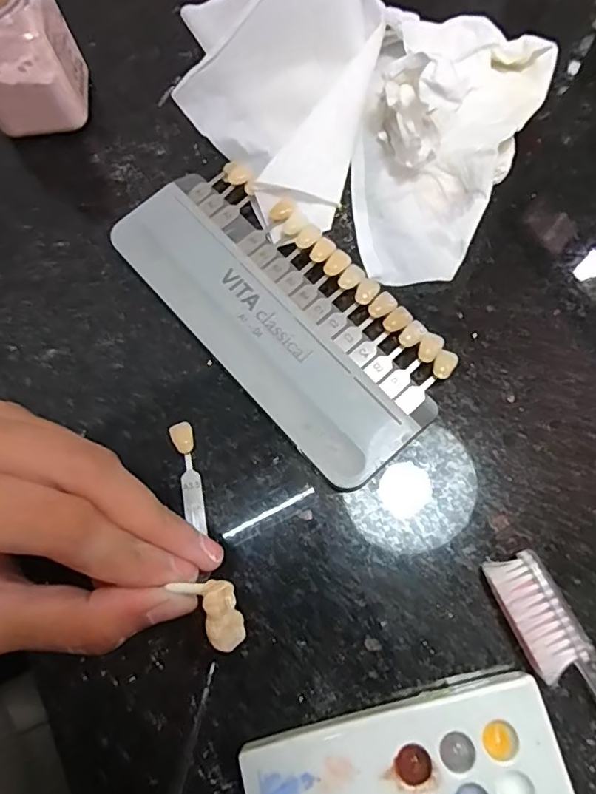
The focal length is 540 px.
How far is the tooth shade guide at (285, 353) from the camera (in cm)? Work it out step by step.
Endpoints: (171, 182), (408, 443)
True span ≈ 14.1 cm
Span in pixels = sqrt((408 - 171)^2 + (443 - 182)^2) = 353 px
Distance from the camera = focal length * true span / span in pixels = 540 * 14.1 / 353 = 21.6 cm
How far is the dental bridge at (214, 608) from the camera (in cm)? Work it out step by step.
Endpoints: (173, 583), (229, 653)
True span ≈ 2.4 cm
Span in pixels = sqrt((229 - 173)^2 + (653 - 583)^2) = 90 px
Distance from the camera = focal length * true span / span in pixels = 540 * 2.4 / 90 = 14.4 cm
